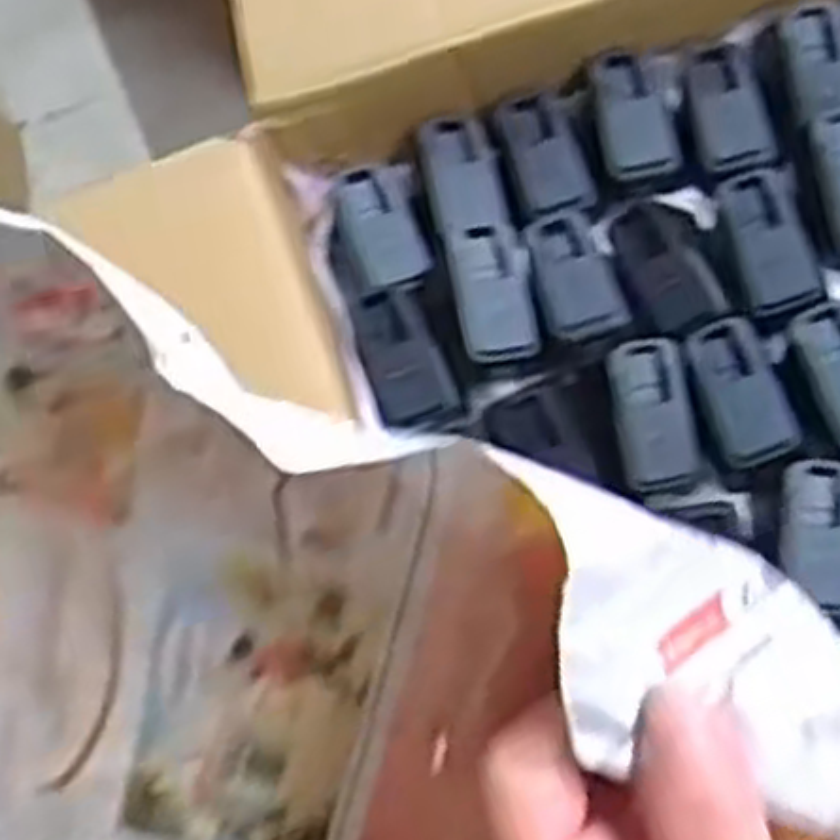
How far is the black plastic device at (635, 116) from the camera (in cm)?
67.1
